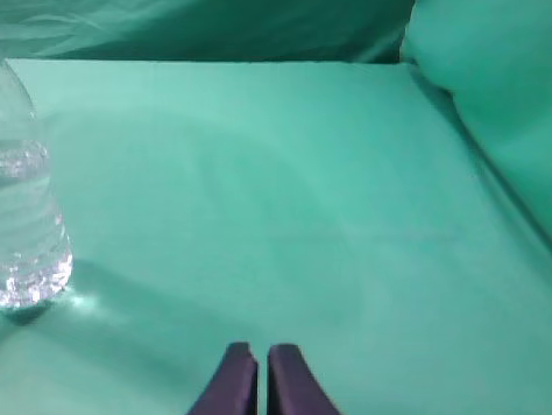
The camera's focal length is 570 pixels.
**Not the pixel distance, the real one: how far is the surface at (x=148, y=276) from the surface at (x=57, y=339), in cm? A rough figure will do.**
7

**distance camera the surface at (x=63, y=299)
Use cm. A rough figure will do.**
36

**Estimate the camera's range to the surface at (x=148, y=276). Use cm. A rough figure will do.**
38

**How far from the surface at (x=507, y=321) is the surface at (x=402, y=309), in cm? A rough figure will do.**
6

**Is it the surface at (x=27, y=389) or the surface at (x=296, y=65) that's farther from the camera?**
surface at (x=296, y=65)

**How much distance separates the camera from the surface at (x=402, y=309), in cm? A rough figure will do.**
35

